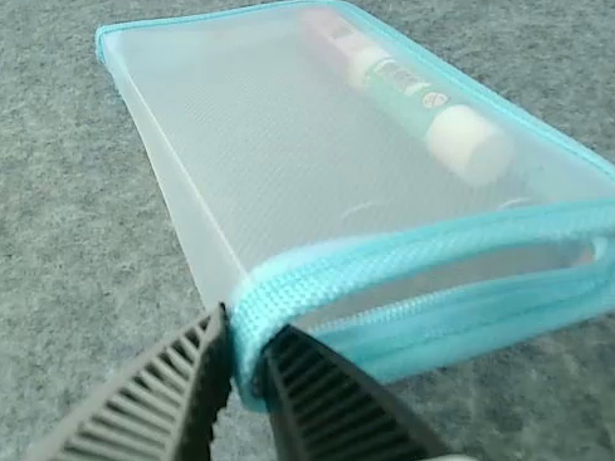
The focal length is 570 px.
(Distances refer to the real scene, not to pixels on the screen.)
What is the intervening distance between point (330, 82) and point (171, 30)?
3.21 inches

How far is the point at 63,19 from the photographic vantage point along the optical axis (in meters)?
0.29

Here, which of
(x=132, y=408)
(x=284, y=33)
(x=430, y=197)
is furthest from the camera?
(x=284, y=33)

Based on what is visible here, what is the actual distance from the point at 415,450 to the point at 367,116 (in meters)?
0.15

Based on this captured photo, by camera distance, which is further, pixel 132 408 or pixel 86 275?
pixel 86 275

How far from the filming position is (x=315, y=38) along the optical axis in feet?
0.80

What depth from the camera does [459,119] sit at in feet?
0.67

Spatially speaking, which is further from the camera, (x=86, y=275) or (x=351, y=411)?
(x=86, y=275)

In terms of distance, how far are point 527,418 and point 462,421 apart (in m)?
0.02

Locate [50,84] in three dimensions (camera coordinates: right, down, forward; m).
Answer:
(-0.121, -0.069, 0.265)

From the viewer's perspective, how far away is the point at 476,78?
237 mm

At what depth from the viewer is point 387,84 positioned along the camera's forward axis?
0.728 feet

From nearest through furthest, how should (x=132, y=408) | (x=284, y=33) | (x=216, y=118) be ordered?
1. (x=132, y=408)
2. (x=216, y=118)
3. (x=284, y=33)

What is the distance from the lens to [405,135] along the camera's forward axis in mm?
205

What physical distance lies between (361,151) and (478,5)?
0.11 metres

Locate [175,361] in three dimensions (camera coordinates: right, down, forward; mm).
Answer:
(-25, 25, 106)

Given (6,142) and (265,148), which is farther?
(6,142)

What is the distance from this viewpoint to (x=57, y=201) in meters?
0.23

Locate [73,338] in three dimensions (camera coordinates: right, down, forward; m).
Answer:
(-0.081, 0.038, 0.196)

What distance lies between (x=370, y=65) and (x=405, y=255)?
12.6 centimetres

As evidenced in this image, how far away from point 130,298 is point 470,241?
0.12 meters

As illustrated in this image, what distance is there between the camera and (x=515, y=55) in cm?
24.0

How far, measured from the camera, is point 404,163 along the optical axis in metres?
0.20
